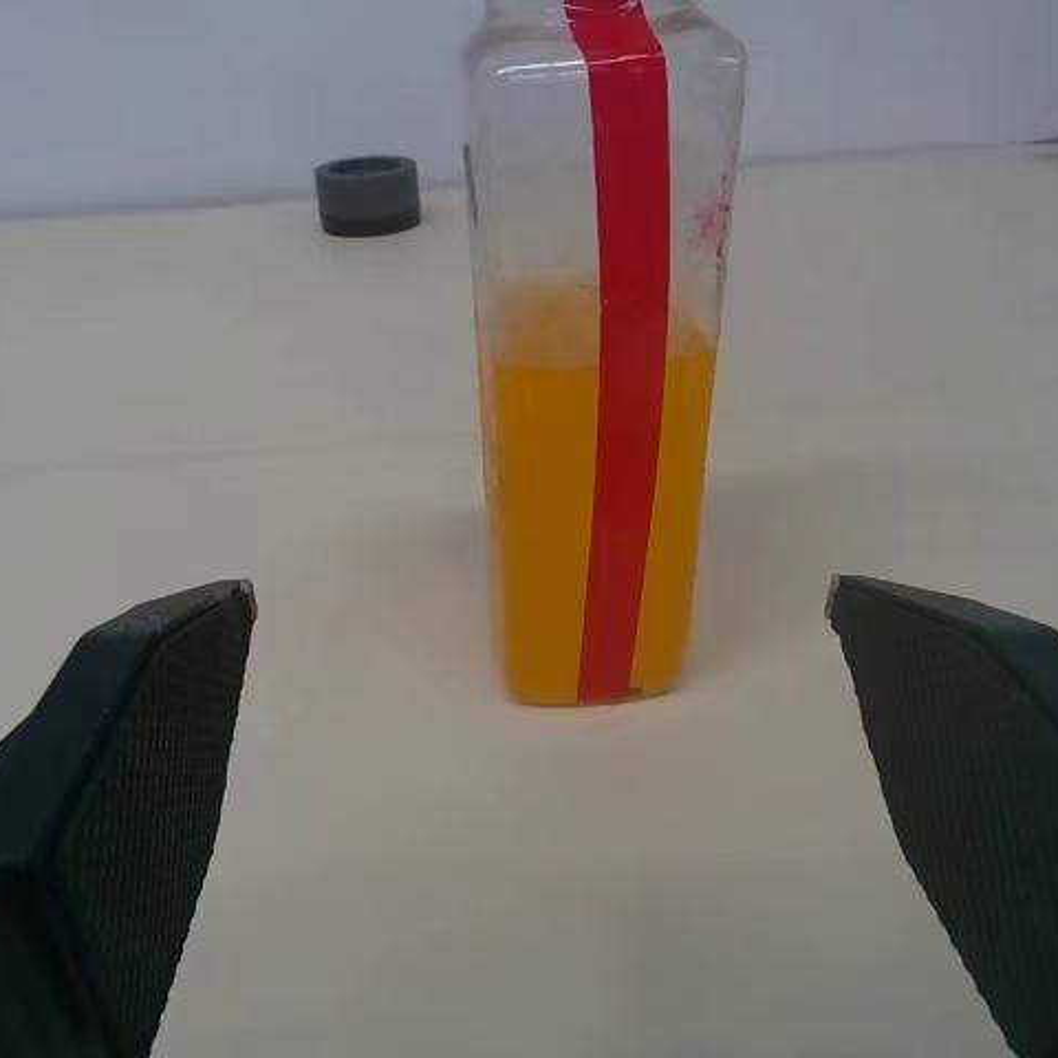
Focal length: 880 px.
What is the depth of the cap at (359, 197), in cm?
56.6
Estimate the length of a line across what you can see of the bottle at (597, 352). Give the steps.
Real span ≈ 4.5 cm
Endpoints: (479, 352), (715, 352)
Apparent span = 715 − 479 = 236 px
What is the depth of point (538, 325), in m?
0.162
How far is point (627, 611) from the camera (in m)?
0.196
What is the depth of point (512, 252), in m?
0.155
